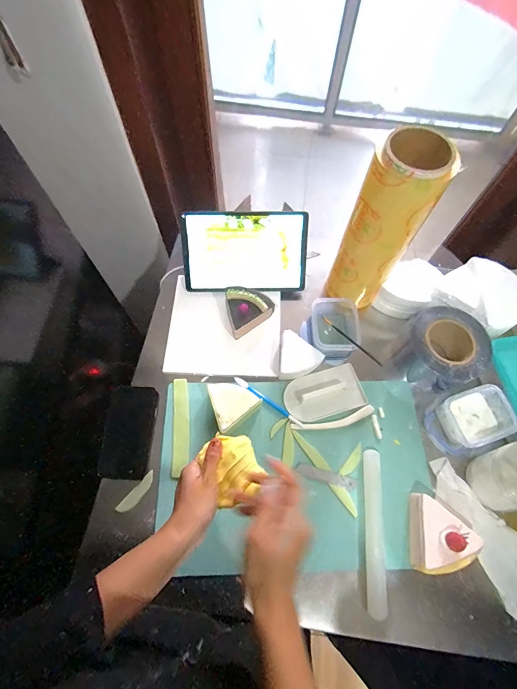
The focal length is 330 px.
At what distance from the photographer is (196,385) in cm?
59.2

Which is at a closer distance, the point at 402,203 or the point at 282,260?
the point at 402,203

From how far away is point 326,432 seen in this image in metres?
0.569

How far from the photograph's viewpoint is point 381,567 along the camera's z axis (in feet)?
1.583

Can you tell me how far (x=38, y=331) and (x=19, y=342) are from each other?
40 mm

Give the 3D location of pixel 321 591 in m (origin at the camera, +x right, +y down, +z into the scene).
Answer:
(0.092, 0.360, 0.482)

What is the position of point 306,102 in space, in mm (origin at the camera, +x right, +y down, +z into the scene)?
(259, -1318, 1798)

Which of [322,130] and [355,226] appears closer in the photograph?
[355,226]

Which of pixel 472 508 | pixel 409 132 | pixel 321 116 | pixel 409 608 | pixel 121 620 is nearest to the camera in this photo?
pixel 121 620

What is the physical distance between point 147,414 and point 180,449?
0.284 ft

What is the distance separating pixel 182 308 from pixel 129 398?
195 millimetres

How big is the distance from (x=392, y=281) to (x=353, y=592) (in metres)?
0.503

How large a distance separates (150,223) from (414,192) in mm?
579

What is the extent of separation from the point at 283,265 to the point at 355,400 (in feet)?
0.937

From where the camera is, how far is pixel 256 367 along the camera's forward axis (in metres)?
0.614

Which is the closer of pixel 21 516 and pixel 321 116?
pixel 21 516

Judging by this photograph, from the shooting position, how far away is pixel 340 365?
61.3 cm

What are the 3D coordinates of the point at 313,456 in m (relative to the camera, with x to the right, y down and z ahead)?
(0.091, 0.186, 0.550)

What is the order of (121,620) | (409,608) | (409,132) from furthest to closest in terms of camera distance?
(409,608) → (409,132) → (121,620)

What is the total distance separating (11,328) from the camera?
0.640 metres

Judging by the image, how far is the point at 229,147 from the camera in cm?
197.9

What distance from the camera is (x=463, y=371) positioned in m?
0.547

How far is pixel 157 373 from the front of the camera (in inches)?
23.49
